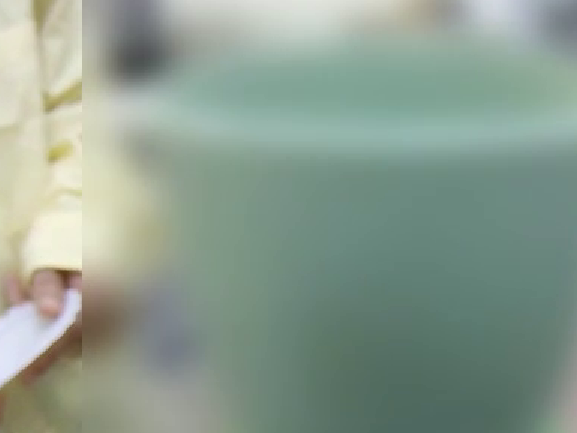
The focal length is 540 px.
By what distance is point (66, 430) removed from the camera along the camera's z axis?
1.252 ft

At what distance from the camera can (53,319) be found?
29.3cm

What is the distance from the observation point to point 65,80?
1.385ft

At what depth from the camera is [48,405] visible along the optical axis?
0.371 metres

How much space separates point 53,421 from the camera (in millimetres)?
373

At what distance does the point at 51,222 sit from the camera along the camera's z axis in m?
0.351

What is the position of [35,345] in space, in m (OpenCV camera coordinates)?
(-0.145, 0.070, 0.283)

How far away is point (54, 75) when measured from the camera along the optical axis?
41.6cm

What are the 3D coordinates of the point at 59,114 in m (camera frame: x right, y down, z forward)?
(-0.189, -0.085, 0.421)

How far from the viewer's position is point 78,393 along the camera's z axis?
39.5cm

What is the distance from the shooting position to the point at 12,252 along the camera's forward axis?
13.24 inches

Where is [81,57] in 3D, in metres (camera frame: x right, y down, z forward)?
(-0.171, -0.132, 0.420)
